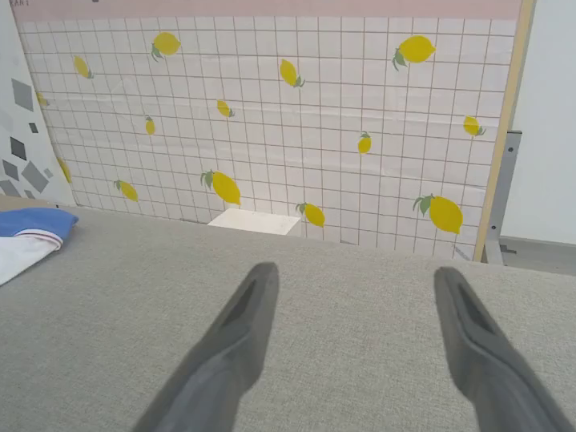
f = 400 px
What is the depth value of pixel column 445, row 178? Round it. 80 centimetres
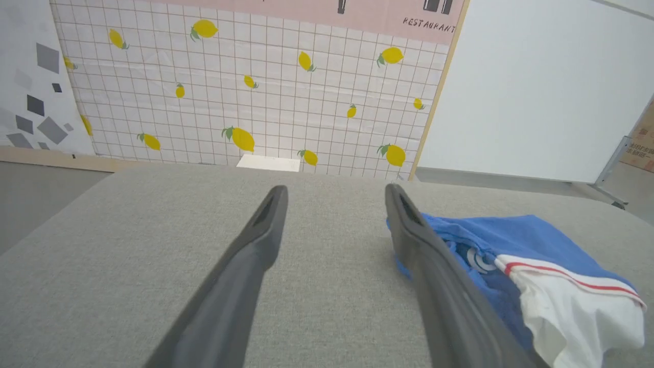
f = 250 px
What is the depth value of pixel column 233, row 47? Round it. 74 centimetres
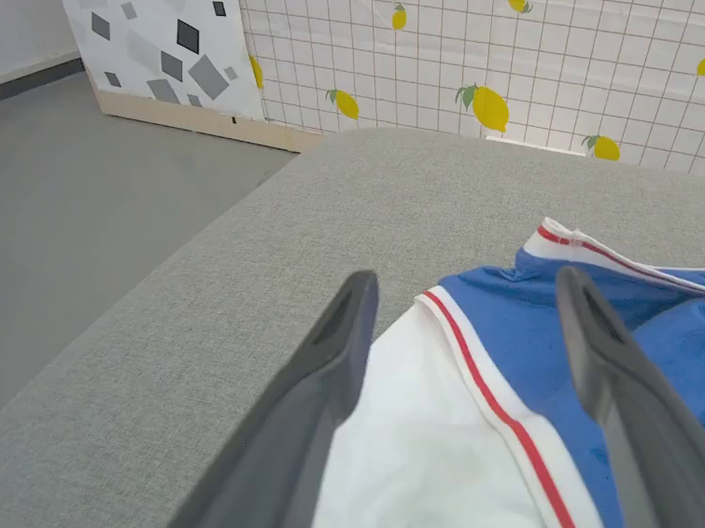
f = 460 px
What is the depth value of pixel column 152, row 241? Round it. 95 centimetres
